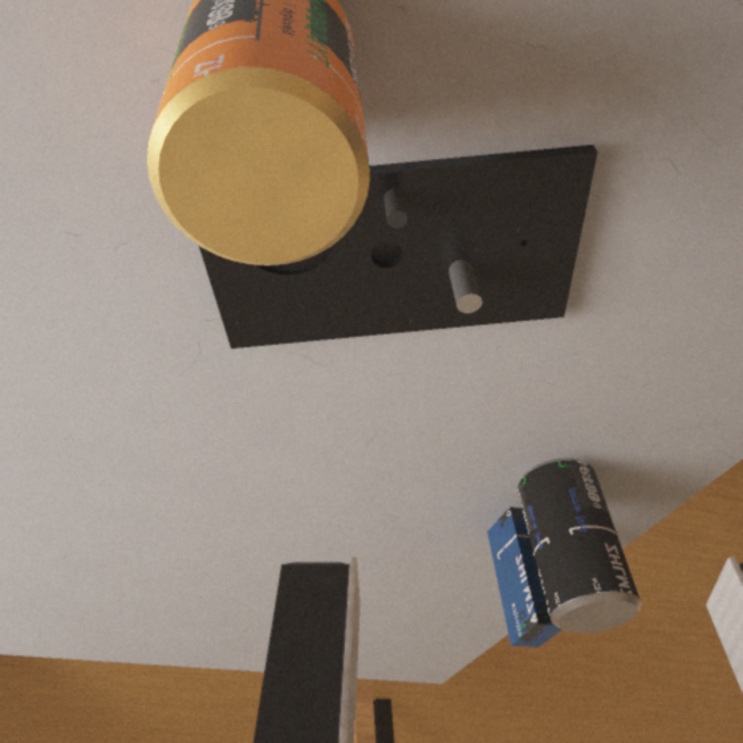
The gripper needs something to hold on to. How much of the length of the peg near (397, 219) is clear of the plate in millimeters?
20
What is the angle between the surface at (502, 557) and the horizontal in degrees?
90
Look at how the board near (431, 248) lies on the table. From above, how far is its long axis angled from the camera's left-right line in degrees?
4
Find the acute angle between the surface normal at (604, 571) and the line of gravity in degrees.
90
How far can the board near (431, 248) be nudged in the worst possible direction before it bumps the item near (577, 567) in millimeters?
166
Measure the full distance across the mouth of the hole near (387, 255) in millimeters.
18
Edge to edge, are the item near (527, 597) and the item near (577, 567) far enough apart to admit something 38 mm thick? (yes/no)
no
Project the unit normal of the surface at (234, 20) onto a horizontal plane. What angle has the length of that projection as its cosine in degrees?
0
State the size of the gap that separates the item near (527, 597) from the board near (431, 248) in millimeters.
238
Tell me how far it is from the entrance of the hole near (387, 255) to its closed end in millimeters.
6
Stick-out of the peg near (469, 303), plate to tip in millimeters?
30
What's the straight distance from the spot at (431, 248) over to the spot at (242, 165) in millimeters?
174
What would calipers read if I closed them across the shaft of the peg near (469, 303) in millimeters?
14
